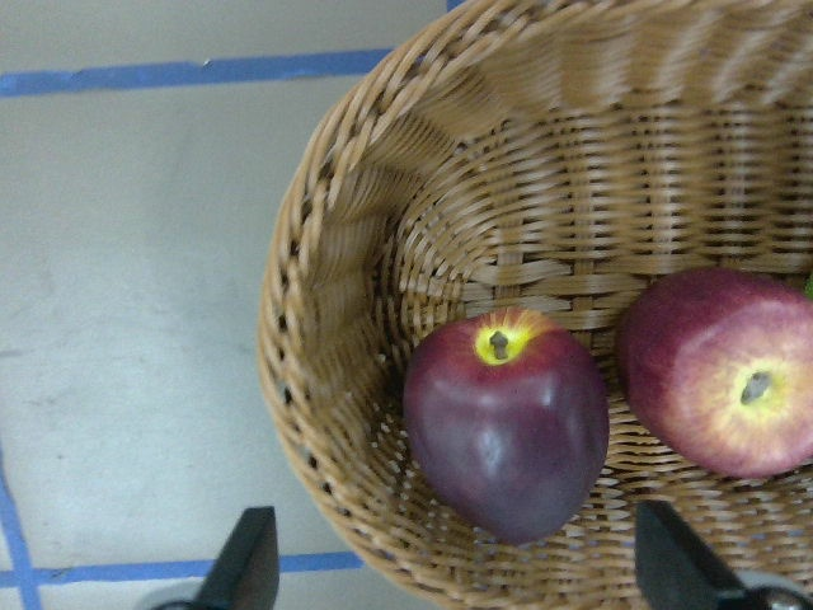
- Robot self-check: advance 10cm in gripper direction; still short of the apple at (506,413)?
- no
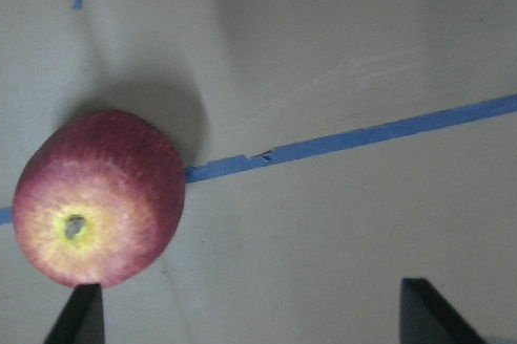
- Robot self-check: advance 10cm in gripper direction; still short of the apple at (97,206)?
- no
